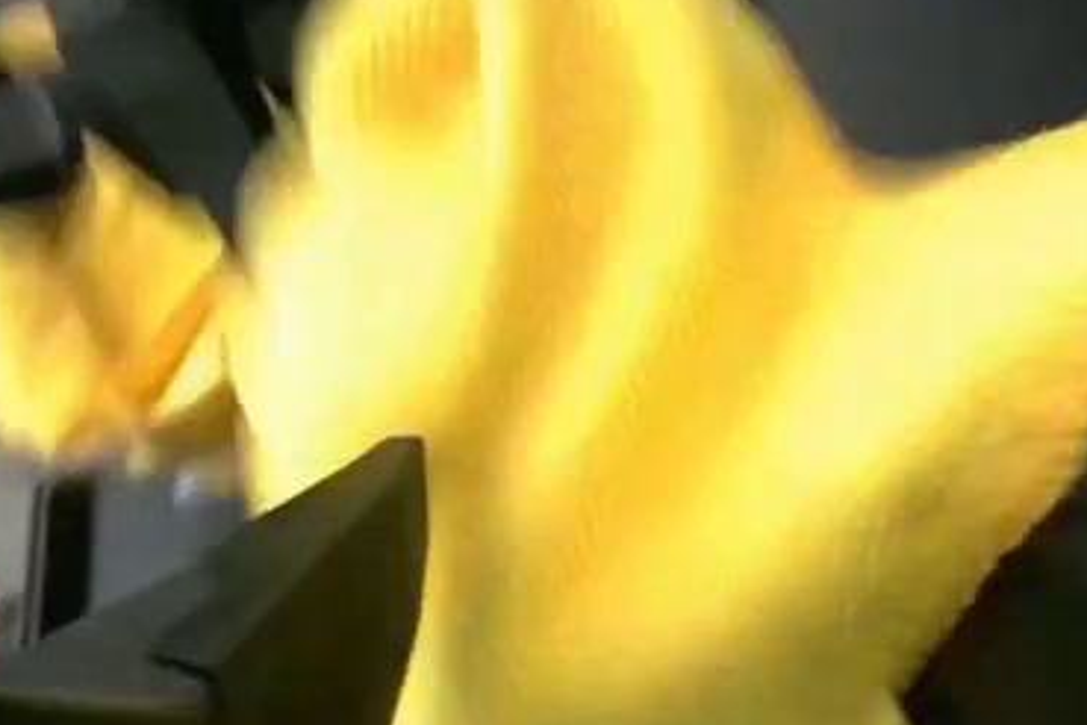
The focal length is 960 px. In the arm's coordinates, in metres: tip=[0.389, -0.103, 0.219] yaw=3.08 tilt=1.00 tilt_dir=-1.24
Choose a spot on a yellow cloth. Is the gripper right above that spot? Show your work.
Yellow cloth: pixel (755, 355)
Spot straight below the gripper: (670, 497)
Error right in the picture ≈ 0.014 m
Error up in the picture ≈ 0.012 m
Picture right, in the arm's axes = (cos(yaw), sin(yaw)) = (cos(3.08), sin(3.08)) = (-0.998, 0.062)
Picture up, in the arm's axes = (-sin(yaw), cos(yaw)) = (-0.062, -0.998)
Move = error right · picture right + error up · picture up = 0.014 · (-0.998, 0.062) + 0.012 · (-0.062, -0.998) = (-0.015, -0.011) m
Goal = tip + move = (0.389, -0.103) + (-0.015, -0.011) = (0.374, -0.114) m
Length of the move = √((-0.015)² + (-0.011)²) = 0.019 m
Lined up (within 0.02 m)? 0.019 < 0.02, so yes
